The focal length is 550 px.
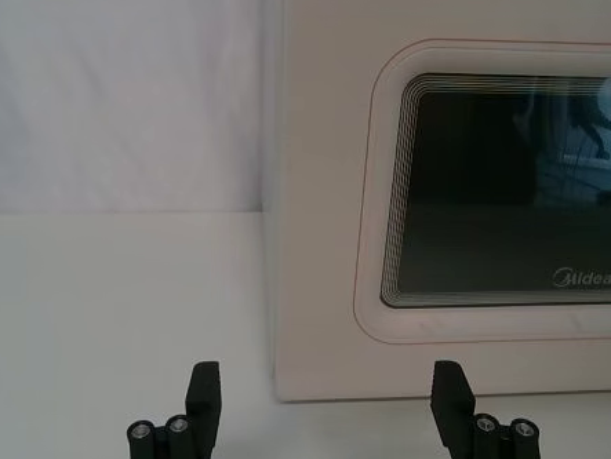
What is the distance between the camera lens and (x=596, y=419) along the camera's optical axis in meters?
0.319

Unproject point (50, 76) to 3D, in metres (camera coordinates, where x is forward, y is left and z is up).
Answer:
(0.494, 0.237, 0.142)

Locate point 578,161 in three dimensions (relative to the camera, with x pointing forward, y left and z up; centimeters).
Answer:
(26.7, -13.3, 3.3)

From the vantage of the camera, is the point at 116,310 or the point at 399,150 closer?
the point at 399,150

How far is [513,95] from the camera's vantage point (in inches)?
9.70

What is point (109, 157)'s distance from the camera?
0.535m

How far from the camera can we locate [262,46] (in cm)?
49.7

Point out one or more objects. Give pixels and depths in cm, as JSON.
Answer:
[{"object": "white draped cloth", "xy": [58, 54], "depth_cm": 48.6}]

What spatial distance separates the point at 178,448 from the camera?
0.154 m

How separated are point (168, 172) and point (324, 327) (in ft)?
1.032

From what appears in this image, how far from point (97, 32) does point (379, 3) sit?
1.158ft

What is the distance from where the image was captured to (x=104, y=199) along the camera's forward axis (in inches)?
21.76

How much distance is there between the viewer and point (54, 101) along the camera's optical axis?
1.654 ft

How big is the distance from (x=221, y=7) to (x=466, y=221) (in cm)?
32.7

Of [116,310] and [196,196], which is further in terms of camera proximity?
[196,196]

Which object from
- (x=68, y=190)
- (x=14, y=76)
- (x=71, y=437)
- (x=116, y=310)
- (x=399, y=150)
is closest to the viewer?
(x=399, y=150)

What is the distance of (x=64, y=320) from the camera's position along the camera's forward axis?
1.284 feet

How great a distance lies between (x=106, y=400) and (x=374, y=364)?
0.156 meters
